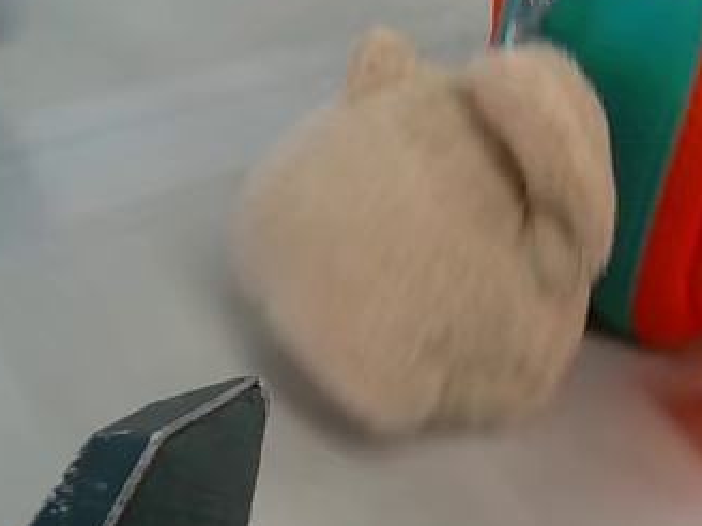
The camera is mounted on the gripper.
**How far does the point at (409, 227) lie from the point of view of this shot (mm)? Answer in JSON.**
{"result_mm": 161}

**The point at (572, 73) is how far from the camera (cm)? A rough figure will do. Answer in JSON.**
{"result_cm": 16}

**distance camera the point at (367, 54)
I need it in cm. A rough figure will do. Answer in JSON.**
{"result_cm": 19}

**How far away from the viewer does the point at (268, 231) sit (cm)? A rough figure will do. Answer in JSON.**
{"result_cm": 17}

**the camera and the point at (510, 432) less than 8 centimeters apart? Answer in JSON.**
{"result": false}

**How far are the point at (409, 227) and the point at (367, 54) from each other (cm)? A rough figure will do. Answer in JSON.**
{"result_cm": 5}

